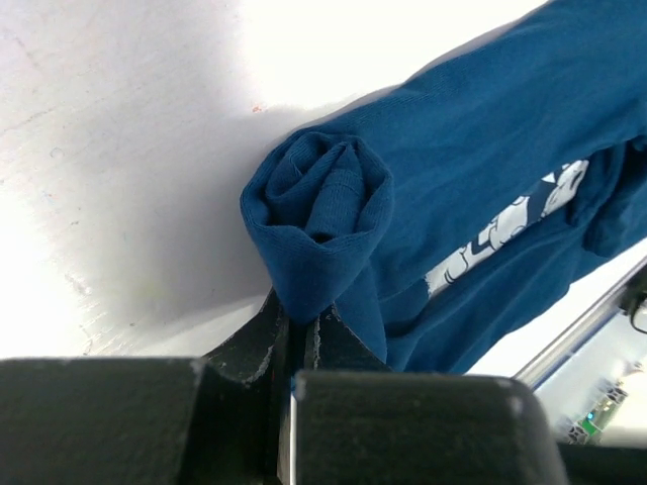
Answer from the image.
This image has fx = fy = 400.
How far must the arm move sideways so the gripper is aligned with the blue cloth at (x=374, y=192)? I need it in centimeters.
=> Right by 2.2 cm
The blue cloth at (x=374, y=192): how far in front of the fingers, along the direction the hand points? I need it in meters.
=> 0.012 m
